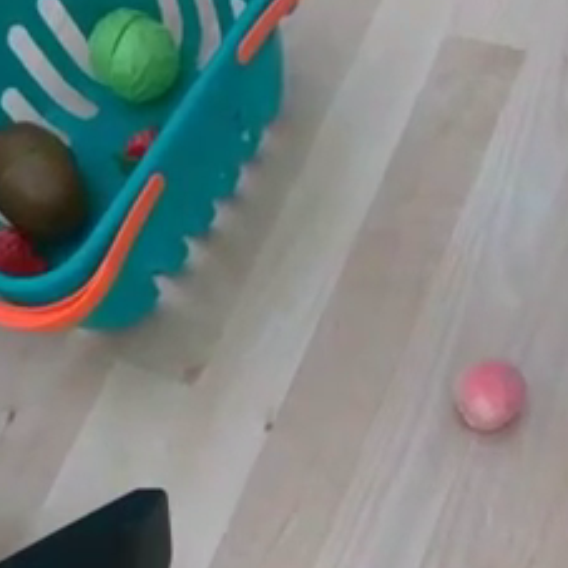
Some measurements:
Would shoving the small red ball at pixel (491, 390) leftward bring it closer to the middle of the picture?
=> Yes
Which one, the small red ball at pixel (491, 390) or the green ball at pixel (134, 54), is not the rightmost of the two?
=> The green ball
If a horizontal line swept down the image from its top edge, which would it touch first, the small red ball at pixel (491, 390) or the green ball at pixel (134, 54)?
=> The green ball
